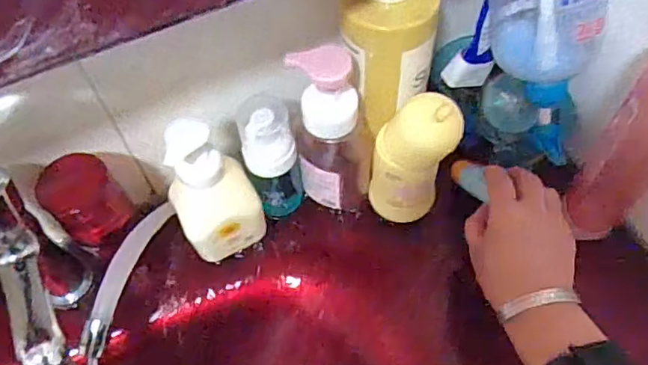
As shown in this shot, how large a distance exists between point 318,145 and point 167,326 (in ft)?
0.742

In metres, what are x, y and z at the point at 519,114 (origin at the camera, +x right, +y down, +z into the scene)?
(0.181, -0.063, 0.517)

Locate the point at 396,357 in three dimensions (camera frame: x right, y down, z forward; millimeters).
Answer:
(70, 171, 545)

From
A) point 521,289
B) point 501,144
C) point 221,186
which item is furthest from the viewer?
point 501,144

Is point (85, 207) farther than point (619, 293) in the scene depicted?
No

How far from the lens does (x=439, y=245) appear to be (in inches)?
21.84

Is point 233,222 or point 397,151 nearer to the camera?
point 397,151

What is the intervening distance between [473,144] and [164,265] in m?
0.323

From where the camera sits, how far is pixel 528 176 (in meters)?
0.446

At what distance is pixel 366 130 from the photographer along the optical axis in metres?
0.499

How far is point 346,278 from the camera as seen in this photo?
560mm

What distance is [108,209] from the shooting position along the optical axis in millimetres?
455

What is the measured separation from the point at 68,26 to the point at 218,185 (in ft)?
0.632

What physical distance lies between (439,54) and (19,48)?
41.8 cm

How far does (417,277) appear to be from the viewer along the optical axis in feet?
1.828

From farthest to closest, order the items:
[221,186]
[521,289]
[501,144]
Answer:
[501,144]
[221,186]
[521,289]

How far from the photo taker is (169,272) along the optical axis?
0.536 meters

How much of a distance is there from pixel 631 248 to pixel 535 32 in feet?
0.739

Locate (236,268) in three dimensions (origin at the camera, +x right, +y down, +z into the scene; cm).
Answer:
(-8.6, 8.5, 54.7)

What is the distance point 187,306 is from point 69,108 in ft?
0.699

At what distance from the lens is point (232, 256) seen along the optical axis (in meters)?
0.544

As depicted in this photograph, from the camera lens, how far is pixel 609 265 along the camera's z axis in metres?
0.536
